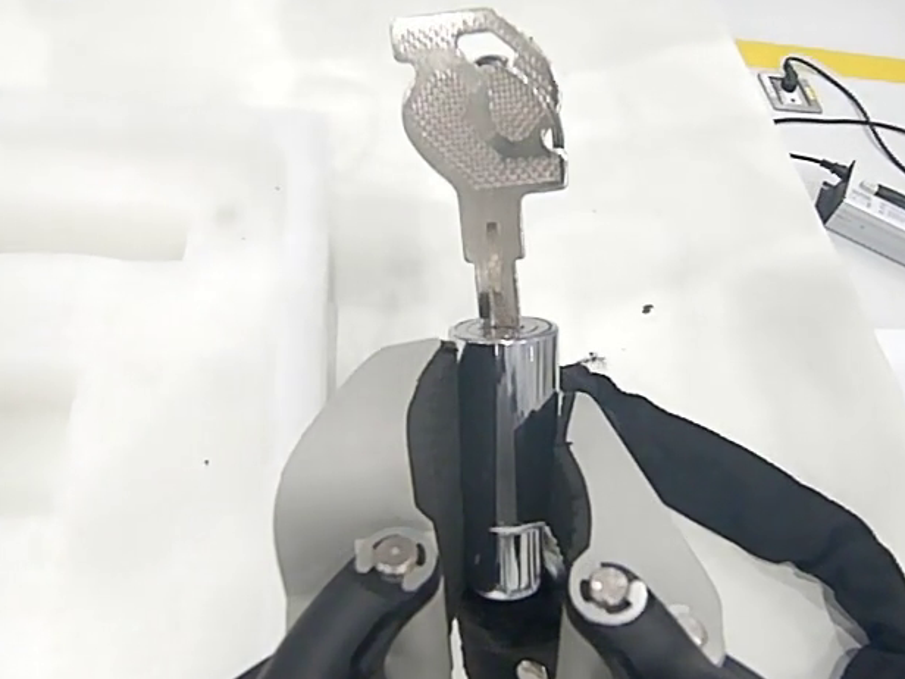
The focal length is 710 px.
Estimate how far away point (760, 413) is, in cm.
31.1
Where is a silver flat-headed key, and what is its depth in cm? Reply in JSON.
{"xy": [482, 97], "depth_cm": 9.9}
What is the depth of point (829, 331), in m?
0.349
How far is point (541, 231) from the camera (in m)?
0.342
